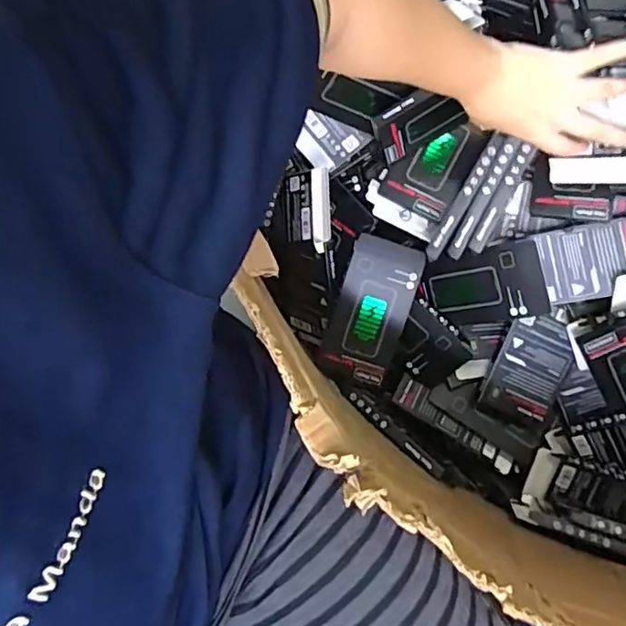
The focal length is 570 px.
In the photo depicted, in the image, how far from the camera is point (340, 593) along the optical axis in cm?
45.4

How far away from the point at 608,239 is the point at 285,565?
0.43m

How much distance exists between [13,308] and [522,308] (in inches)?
20.33

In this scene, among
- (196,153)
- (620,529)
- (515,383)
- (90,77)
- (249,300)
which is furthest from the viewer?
(515,383)

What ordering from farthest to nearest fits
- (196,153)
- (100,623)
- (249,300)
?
(249,300)
(100,623)
(196,153)

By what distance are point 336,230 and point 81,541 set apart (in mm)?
461

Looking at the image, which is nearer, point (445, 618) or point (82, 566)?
point (82, 566)

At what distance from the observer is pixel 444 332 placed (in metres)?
0.64

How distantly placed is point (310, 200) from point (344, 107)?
0.10 metres

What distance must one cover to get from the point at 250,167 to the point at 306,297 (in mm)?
414

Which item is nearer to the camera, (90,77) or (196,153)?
(90,77)

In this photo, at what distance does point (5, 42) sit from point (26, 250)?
5.5cm

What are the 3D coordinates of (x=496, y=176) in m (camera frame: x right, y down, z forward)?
(0.175, -0.132, 0.531)

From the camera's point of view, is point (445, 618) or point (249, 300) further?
point (445, 618)

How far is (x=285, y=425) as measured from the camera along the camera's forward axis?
46.9 centimetres

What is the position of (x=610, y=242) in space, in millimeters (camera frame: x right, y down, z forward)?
(302, -75, 576)

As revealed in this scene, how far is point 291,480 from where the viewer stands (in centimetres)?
46.5

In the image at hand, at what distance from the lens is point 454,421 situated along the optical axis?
67.4 centimetres

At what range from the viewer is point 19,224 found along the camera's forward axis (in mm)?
152

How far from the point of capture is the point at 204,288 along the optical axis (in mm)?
254

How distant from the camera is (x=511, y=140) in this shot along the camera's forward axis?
1.698 ft

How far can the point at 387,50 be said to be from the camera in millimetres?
344

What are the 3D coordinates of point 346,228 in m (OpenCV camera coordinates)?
(0.038, -0.097, 0.620)
